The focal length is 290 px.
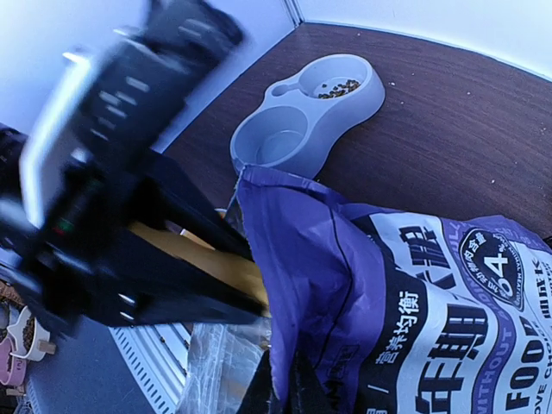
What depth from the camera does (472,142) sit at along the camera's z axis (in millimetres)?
358

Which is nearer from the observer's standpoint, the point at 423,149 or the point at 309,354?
the point at 309,354

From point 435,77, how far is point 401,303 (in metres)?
0.497

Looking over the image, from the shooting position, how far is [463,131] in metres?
0.373

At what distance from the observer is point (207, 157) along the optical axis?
21.52 inches

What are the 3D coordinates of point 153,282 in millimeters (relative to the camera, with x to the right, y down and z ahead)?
(-45, 28, 96)

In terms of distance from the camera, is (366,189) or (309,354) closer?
(309,354)

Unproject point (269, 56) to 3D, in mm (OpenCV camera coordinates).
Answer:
(-26, -369, 664)

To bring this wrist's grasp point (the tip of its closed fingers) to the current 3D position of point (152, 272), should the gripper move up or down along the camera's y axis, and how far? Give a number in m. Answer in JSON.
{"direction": "up", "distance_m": 0.030}

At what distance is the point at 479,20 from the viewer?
1.296 ft

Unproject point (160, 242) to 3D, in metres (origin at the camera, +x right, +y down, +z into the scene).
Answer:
(-0.054, 0.017, 0.126)

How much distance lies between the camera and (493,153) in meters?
0.337

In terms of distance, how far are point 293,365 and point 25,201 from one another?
10.6 cm

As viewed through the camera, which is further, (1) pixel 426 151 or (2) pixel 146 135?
(1) pixel 426 151

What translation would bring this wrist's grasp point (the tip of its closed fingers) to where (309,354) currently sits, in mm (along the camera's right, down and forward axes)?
(8, -3, 0)

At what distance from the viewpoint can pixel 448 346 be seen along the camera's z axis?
94 mm

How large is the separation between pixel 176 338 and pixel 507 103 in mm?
638

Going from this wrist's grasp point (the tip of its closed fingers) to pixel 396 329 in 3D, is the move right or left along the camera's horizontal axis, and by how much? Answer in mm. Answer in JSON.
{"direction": "right", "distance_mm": 40}

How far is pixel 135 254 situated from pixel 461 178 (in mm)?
388

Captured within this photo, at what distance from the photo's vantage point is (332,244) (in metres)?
0.116

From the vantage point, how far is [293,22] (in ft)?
2.417

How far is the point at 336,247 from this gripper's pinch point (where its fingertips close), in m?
0.048

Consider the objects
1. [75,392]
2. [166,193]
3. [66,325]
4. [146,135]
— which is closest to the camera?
[146,135]

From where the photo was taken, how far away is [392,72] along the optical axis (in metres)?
0.485

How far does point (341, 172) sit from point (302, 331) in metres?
0.347

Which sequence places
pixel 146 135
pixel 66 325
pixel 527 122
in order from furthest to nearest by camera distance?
pixel 527 122 → pixel 66 325 → pixel 146 135
